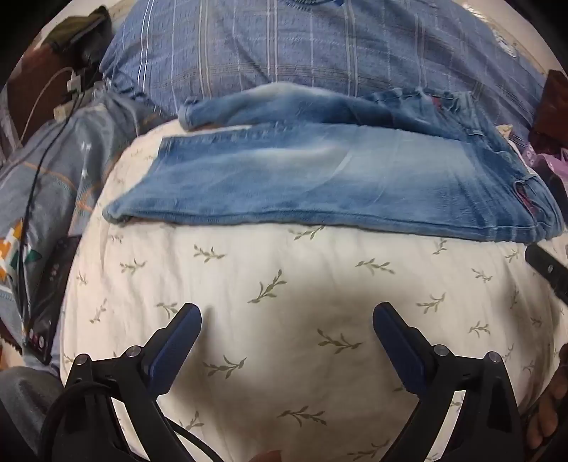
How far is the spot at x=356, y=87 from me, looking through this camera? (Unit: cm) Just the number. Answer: 32
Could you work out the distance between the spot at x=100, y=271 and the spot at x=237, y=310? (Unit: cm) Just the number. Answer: 13
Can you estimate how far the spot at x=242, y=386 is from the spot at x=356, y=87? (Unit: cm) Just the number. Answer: 45
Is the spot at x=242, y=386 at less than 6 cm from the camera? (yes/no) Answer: no
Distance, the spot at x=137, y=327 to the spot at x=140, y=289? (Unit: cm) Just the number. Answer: 3
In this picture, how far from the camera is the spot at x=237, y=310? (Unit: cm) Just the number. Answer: 13
